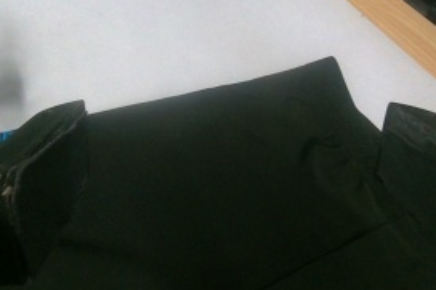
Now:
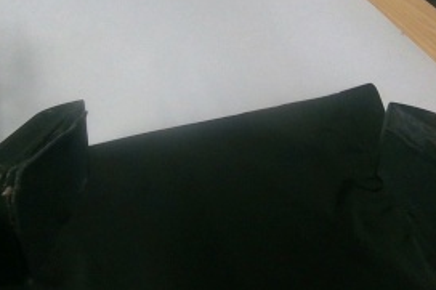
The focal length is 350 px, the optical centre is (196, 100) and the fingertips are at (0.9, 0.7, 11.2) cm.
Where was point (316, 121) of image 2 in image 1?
[283, 90]
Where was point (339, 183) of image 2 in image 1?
[304, 142]
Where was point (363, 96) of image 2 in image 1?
[324, 68]
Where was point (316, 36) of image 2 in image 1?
[284, 18]
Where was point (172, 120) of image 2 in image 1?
[154, 94]
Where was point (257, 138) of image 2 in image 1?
[230, 107]
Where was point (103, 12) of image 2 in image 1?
[87, 1]
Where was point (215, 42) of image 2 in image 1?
[191, 26]
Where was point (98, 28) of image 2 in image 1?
[83, 16]
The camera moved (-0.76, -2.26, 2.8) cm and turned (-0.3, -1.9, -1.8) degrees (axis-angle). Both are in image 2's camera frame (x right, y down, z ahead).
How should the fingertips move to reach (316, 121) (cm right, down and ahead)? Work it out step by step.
In image 1: (283, 90)
Lens distortion: small
With the camera's turn undone = (283, 90) rotated by (0.3, 1.9, 1.8) degrees = (296, 91)
Shift in y = 91 - 121 = -30 px
Pixels from centre = 91 - 100 = -9 px
Depth = (focal length · move down - pixels from centre · move ahead) / shift = (350 · (-2.26) - (-9) · 2.8) / (-30) = (-791 - (-25.2)) / (-30) = -765.8 / (-30) = 25.5 cm
Right of the camera = (x - centre x) · depth / focal length = (316 - 196) · 25.5 / 350 = 8.7 cm
Down from the camera = (y - centre y) · depth / focal length = (121 - 100) · 25.5 / 350 = 1.5 cm
From the fingertips = (right, down, depth) - fingertips = (8.7, 1.5, 25.5) - (0.9, 0.7, 11.2) = (7.8, 0.8, 14.3) cm
Between the fingers? no
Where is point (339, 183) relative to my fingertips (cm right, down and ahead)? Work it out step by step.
In image 1: (304, 142)
Lens distortion: small
With the camera's turn undone = (304, 142) rotated by (0.3, 1.9, 1.8) degrees = (315, 144)
Shift in y = 144 - 183 = -39 px
Pixels from centre = 144 - 100 = 44 px
Depth = (focal length · move down - pixels from centre · move ahead) / shift = (350 · (-2.26) - 44 · 2.8) / (-39) = (-791 - 123.2) / (-39) = -914.2 / (-39) = 23.4 cm
Right of the camera = (x - centre x) · depth / focal length = (339 - 196) · 23.4 / 350 = 9.6 cm
Down from the camera = (y - centre y) · depth / focal length = (183 - 100) · 23.4 / 350 = 5.5 cm
From the fingertips = (right, down, depth) - fingertips = (9.6, 5.5, 23.4) - (0.9, 0.7, 11.2) = (8.7, 4.8, 12.2) cm
Between the fingers? no
